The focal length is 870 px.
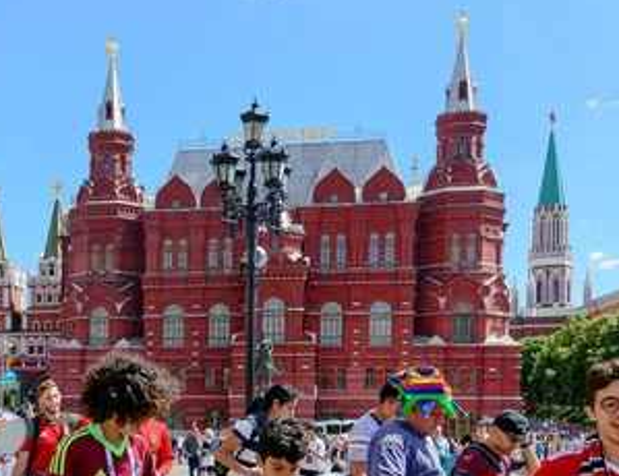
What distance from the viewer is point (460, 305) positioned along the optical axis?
5393 cm

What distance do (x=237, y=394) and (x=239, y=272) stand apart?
301 inches

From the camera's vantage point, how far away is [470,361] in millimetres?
52766

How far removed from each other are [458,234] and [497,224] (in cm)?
262

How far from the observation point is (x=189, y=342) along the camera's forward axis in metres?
55.3

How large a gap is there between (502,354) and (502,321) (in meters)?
2.30

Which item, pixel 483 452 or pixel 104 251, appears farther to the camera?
pixel 104 251

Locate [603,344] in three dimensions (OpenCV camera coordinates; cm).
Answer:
(1956, 713, 5811)

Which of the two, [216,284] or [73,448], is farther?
[216,284]

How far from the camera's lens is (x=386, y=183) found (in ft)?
189

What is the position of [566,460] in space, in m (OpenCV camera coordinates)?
(0.95, 0.83, 3.21)

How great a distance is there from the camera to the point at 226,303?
2187 inches

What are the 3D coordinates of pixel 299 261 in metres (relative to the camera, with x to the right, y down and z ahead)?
(-0.64, 1.50, 53.83)

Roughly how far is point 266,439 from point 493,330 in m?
51.5

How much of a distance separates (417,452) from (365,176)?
180ft

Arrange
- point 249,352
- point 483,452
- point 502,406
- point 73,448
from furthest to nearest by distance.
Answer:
1. point 502,406
2. point 249,352
3. point 483,452
4. point 73,448

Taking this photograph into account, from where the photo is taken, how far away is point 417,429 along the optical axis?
4.68 meters

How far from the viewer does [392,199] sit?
57240mm

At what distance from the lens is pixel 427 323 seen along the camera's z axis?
54628 millimetres

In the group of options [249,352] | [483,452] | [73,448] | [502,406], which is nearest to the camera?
[73,448]

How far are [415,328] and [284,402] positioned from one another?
50490 millimetres

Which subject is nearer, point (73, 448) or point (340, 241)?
point (73, 448)

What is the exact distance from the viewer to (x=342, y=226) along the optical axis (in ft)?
186
